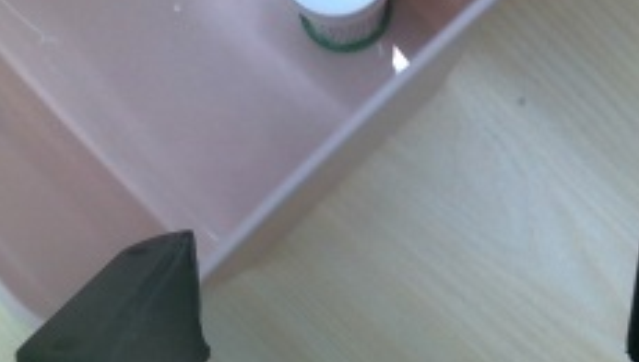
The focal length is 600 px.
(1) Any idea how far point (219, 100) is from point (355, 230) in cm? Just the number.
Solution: 8.1
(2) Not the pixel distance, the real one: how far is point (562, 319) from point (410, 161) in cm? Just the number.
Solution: 9.6
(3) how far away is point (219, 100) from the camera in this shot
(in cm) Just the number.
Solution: 26.7
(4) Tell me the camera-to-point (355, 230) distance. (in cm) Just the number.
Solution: 26.2
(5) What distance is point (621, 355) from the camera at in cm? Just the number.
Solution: 24.9
